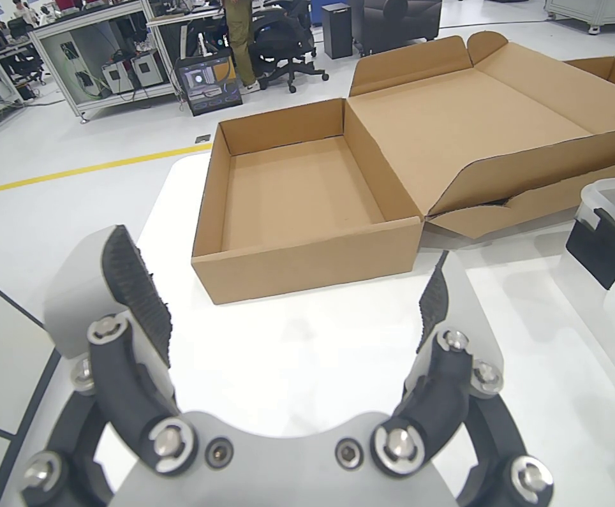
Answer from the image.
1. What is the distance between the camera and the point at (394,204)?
Around 0.327 metres.
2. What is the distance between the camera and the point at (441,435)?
Around 0.065 metres.
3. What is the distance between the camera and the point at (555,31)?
Around 3.133 metres.
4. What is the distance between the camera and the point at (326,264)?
Around 0.290 metres.
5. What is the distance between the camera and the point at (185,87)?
Around 2.468 metres.
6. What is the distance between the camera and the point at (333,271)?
Around 0.298 metres.
